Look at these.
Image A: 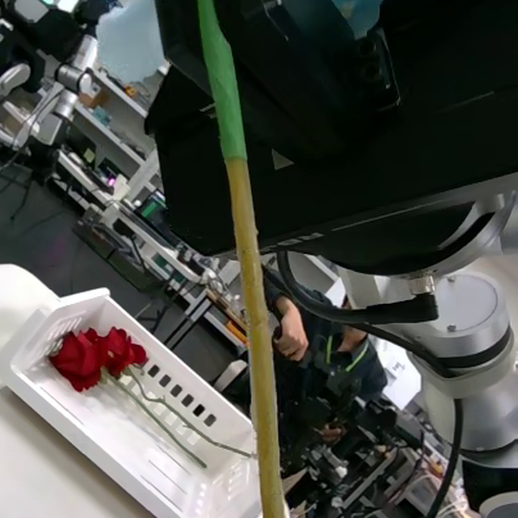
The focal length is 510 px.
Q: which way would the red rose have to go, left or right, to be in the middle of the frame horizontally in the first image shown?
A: right
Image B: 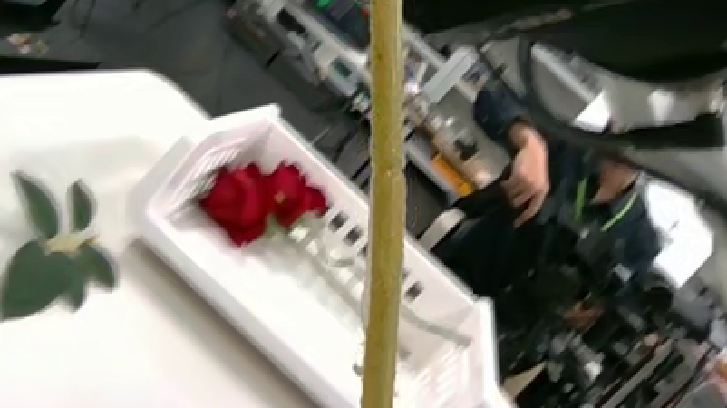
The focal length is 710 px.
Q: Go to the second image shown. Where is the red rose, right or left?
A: left
